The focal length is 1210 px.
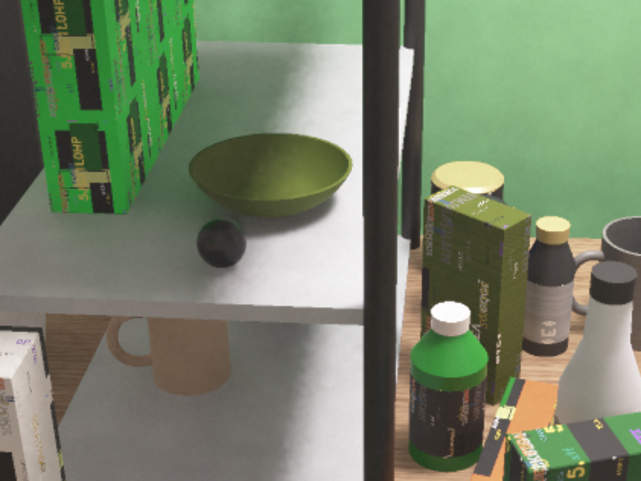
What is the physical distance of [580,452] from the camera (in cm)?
70.8

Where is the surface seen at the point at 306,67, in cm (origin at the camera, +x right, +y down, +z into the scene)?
(-1.3, -16.6, 117.1)

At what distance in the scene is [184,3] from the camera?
107.4 centimetres

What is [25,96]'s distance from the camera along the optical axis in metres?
2.195

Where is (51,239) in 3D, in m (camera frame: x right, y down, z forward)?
(-0.189, 0.000, 0.863)

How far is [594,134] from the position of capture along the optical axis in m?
1.406

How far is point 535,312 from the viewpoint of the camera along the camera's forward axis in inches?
43.61

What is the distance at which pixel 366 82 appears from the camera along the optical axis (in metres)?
0.692

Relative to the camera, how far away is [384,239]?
73.4 centimetres

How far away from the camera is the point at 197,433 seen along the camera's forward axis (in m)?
1.014

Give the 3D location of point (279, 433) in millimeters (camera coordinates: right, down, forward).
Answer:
(-34, 161, 1011)

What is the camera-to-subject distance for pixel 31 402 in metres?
0.761
